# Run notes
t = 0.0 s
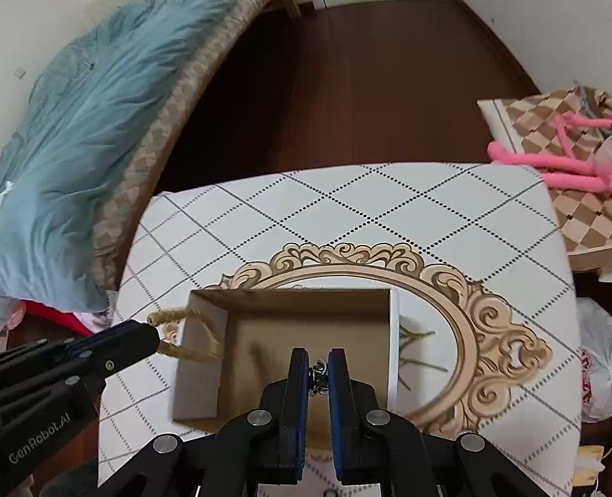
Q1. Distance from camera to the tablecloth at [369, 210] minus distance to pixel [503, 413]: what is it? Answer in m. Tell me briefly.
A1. Just about 0.126 m.

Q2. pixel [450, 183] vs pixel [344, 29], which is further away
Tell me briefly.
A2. I think pixel [344, 29].

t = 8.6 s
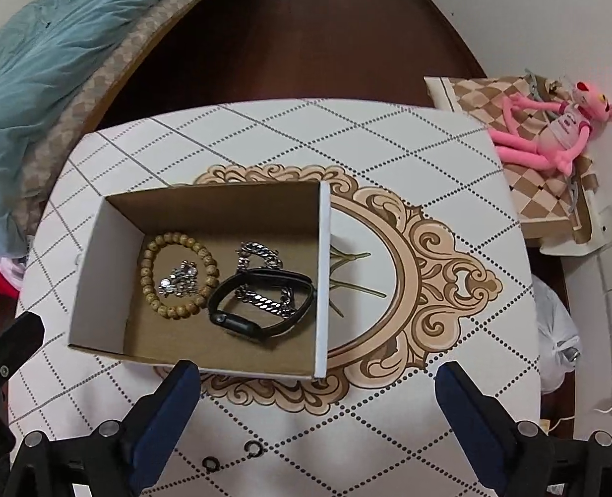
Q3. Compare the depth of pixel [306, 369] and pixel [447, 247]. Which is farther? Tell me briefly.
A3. Pixel [447, 247] is the farther one.

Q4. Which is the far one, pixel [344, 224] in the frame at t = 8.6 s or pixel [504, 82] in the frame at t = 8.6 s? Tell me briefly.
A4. Pixel [504, 82] in the frame at t = 8.6 s is the farther one.

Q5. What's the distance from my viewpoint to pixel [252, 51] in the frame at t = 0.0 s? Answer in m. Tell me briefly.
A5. Approximately 1.563 m.

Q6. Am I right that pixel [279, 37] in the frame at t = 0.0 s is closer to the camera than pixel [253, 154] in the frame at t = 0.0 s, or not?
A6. no

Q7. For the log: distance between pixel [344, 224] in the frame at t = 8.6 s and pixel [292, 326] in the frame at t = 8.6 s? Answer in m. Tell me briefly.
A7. approx 0.096 m

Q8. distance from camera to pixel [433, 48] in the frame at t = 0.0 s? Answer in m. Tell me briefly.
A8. Roughly 1.143 m from the viewpoint.

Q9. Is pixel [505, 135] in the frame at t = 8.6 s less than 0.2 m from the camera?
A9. no

